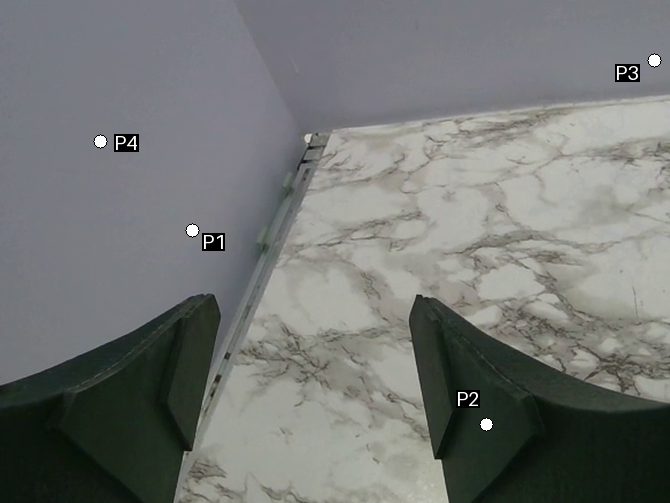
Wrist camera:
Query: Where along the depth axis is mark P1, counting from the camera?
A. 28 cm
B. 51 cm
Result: B
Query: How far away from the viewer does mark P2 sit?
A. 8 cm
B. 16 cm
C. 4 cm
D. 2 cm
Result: A
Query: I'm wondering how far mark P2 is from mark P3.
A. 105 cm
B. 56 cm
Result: B
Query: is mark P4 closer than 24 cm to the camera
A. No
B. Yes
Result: A
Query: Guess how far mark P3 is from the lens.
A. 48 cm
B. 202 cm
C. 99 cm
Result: A
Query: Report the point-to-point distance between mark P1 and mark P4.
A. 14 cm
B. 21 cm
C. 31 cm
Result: A
